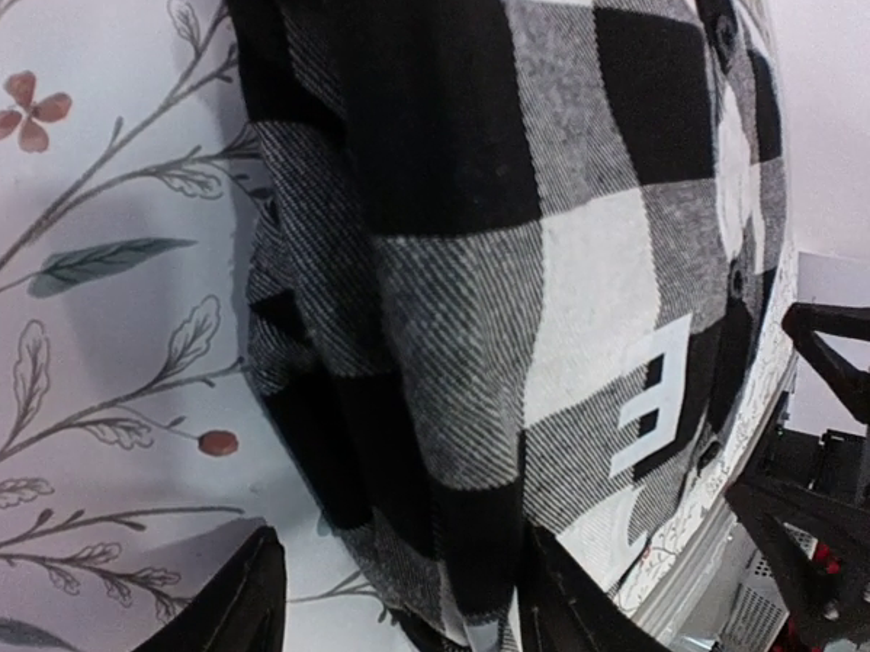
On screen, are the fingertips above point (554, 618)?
yes

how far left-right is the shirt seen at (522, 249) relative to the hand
right 0.6 inches

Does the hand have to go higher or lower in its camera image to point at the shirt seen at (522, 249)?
up

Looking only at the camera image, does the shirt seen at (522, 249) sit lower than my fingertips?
no

